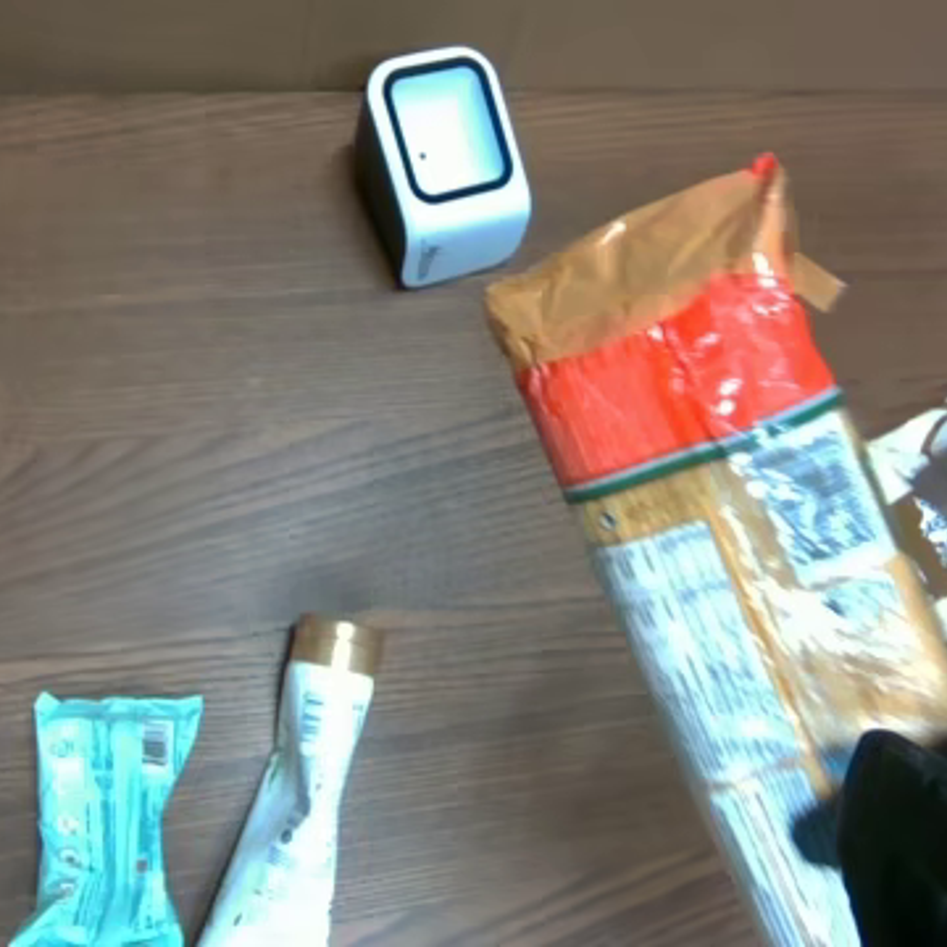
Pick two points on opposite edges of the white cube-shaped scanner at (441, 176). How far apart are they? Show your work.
True size ~ 13.7 cm
Opposite edges: (407, 57), (469, 272)
Size in the image = sqrt((469 - 407)**2 + (272 - 57)**2) = 224 px
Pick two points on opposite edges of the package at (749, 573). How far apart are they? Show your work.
True size ~ 8.0 cm
Opposite edges: (625, 627), (883, 515)
Size in the image = sqrt((883 - 625)**2 + (627 - 515)**2) = 281 px
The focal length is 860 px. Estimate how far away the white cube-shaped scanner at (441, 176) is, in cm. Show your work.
Depth = focal length * true size / size in the image = 860 * 13.7 / 224 = 52.6 cm
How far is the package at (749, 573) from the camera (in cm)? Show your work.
Depth = focal length * true size / size in the image = 860 * 8.0 / 281 = 24.5 cm
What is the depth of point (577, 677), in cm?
51.9
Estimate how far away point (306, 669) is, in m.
0.47
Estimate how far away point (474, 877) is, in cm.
47.3
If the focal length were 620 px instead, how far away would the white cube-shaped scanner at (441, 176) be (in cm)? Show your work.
Depth = focal length * true size / size in the image = 620 * 13.7 / 224 = 37.9 cm
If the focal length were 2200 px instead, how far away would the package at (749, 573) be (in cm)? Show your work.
Depth = focal length * true size / size in the image = 2200 * 8.0 / 281 = 62.6 cm
